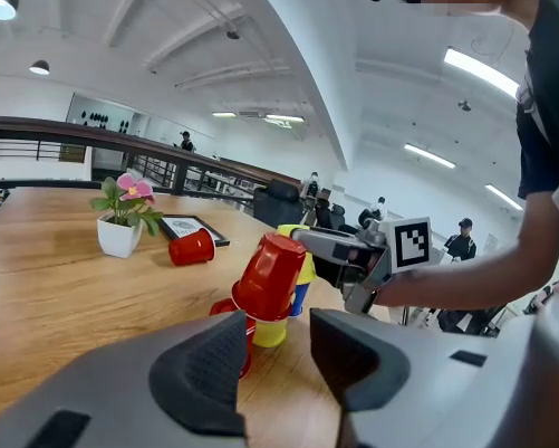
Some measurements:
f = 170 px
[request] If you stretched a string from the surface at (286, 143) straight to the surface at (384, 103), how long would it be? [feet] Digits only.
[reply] 10.1
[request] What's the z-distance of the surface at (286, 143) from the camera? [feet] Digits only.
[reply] 16.8
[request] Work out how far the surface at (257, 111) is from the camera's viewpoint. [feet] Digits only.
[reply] 15.4
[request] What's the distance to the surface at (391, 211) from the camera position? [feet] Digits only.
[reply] 13.6
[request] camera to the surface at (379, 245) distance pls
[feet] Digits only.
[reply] 0.6
